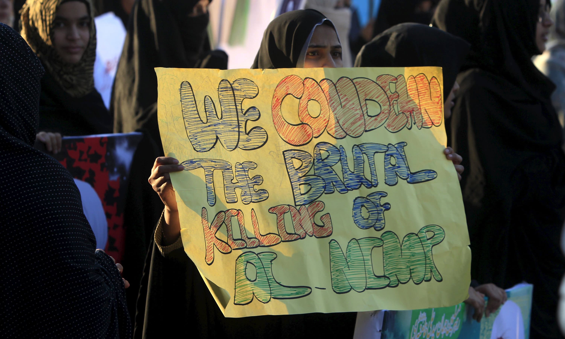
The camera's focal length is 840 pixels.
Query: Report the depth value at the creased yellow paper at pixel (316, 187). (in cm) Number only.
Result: 191.1
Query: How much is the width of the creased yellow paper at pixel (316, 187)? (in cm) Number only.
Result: 76.0
